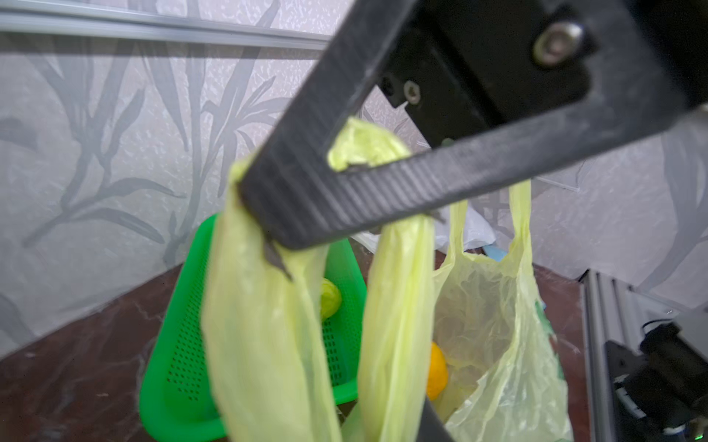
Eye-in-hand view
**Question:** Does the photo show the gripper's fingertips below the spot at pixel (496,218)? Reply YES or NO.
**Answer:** YES.

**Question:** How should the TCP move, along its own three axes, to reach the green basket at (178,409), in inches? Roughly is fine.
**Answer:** Left by 7 in; down by 8 in; forward by 4 in.

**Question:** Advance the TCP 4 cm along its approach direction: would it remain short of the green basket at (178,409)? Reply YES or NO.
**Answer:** YES.

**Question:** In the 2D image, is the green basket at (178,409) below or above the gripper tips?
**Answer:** Below.

